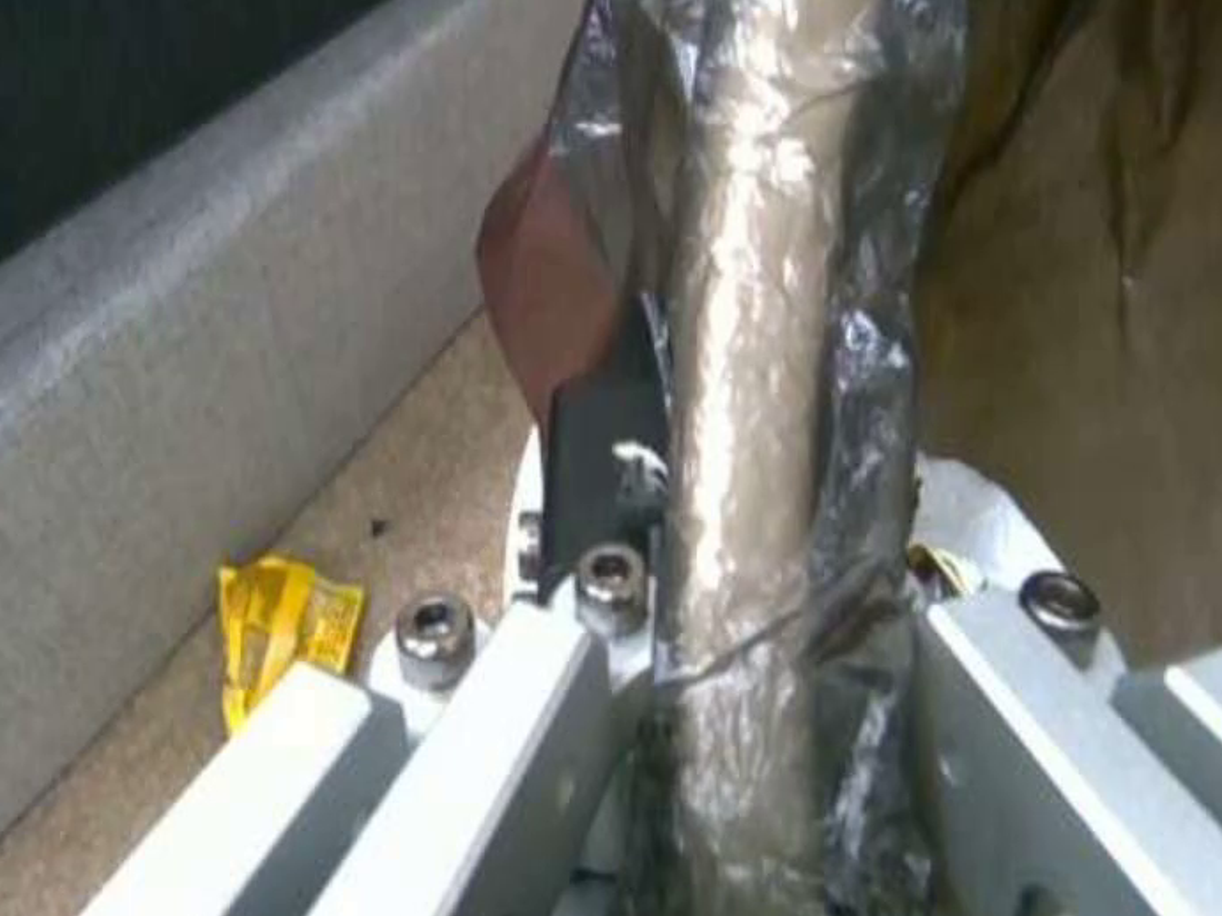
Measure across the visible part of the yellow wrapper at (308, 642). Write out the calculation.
Physical size ≈ 5.9 cm
Edge pixels: (226, 646), (355, 641)
Apparent size = √((355 - 226)² + (646 - 641)²) = 129 px
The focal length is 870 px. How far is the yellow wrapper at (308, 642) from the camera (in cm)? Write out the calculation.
Distance from the camera = focal length × physical size / apparent size = 870 × 5.9 / 129 = 39.8 cm
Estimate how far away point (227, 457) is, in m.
0.375
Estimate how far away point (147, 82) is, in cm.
28.6
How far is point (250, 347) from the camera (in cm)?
35.1
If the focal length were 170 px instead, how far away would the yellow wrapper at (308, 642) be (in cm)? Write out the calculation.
Distance from the camera = focal length × physical size / apparent size = 170 × 5.9 / 129 = 7.8 cm
